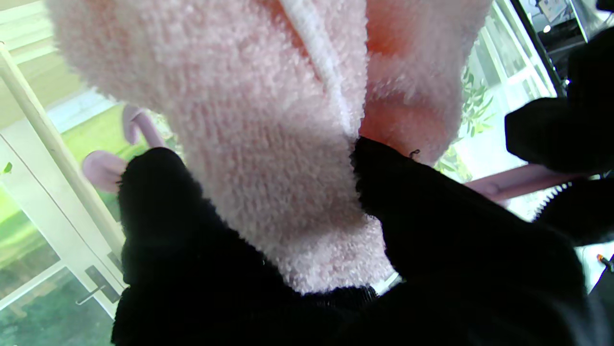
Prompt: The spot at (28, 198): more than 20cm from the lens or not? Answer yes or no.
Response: yes

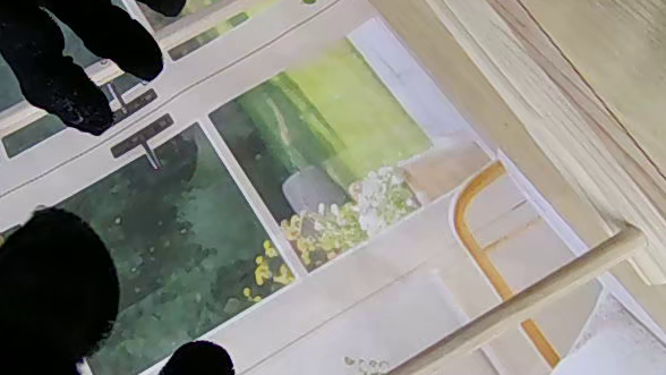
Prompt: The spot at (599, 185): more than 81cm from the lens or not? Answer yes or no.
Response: no

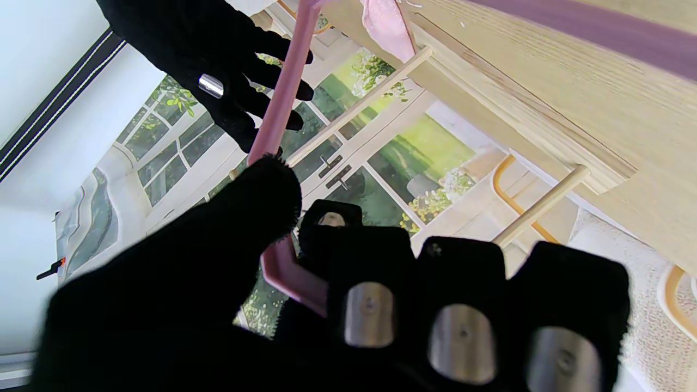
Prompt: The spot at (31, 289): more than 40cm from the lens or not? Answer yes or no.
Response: yes

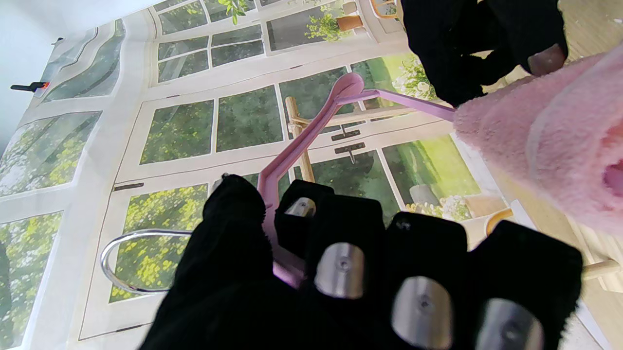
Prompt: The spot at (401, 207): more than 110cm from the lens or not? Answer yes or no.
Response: no

